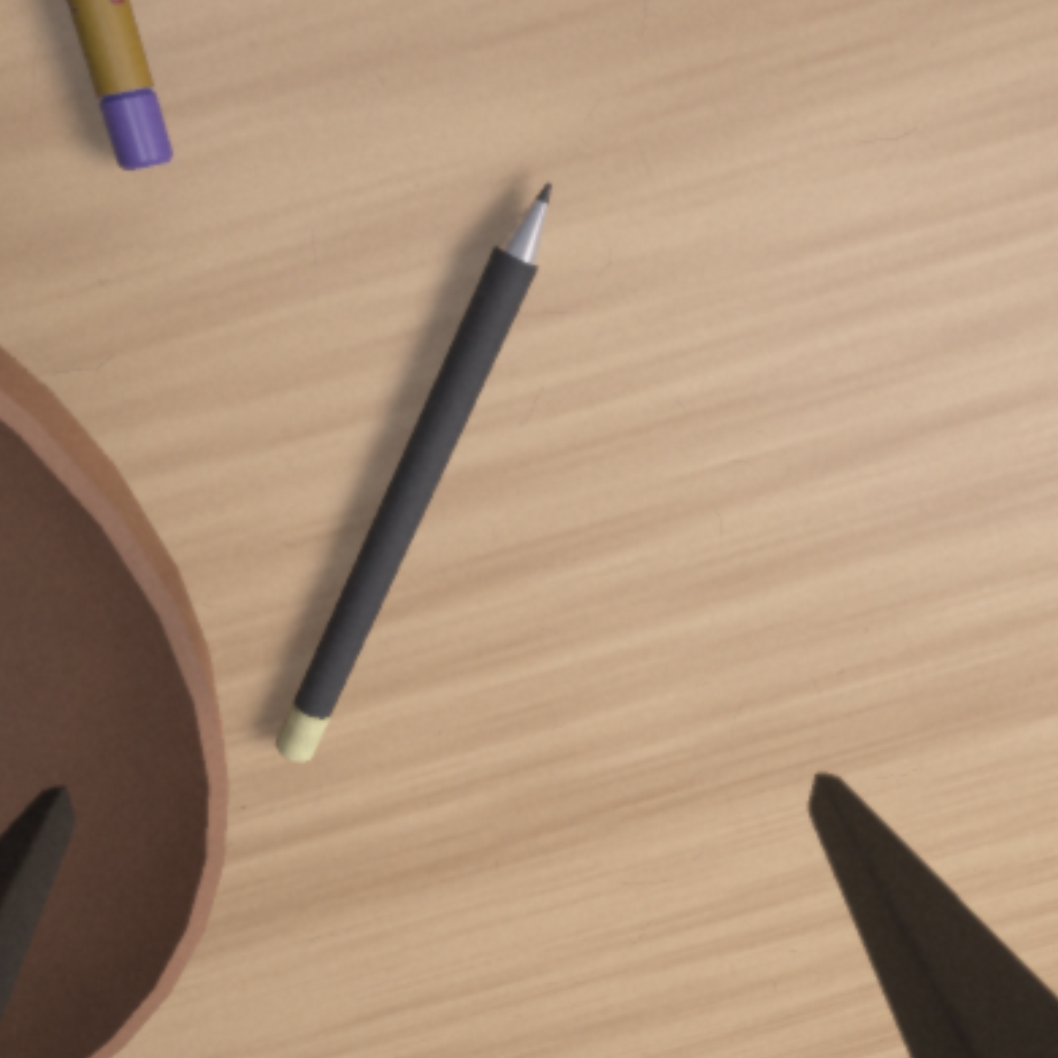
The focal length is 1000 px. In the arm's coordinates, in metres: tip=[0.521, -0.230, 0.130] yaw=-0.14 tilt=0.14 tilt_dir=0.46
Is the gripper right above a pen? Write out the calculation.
Pen: pixel (415, 477)
Going straight down, the gripper lands at: (382, 510)
Gap right in the image ≈ 0.007 m
Gap up in the image ≈ 0.007 m
Image right, in the arm's axes = (cos(yaw), sin(yaw)) = (cos(-0.14), sin(-0.14)) = (0.990, -0.140)
Image up, in the arm's axes = (-sin(yaw), cos(yaw)) = (0.140, 0.990)
Move = gap right * image right + gap up * image up = 0.007 * (0.990, -0.140) + 0.007 * (0.140, 0.990) = (0.008, 0.006) m
Goal = tip + move = (0.521, -0.230) + (0.008, 0.006) = (0.529, -0.224) m
Distance to move = sqrt(0.008^2 + 0.006^2) = 0.010 m
Lined up (within 0.02 m)? 0.010 < 0.02, so yes
